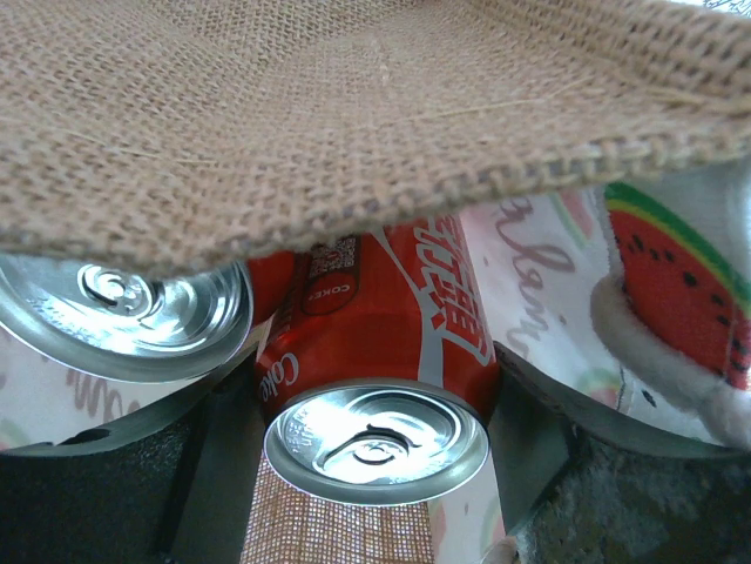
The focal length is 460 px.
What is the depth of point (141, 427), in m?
0.083
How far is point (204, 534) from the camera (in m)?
0.088
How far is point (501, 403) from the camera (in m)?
0.114
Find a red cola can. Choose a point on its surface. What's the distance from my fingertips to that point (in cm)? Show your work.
Where the fingertips would meet: at (377, 345), depth ~ 14.9 cm
Red cola can: at (379, 376), depth ~ 9.6 cm
Forward = object depth - fingertip depth = 9.6 - 14.9 = -5.3 cm
Right of the fingertips ~ 0.1 cm
Down from the fingertips ~ 0.0 cm
Distance = sqrt(forward**2 + right**2 + down**2) = sqrt((-5.3)**2 + 0.1**2 + 0.0**2) = 5.3 cm
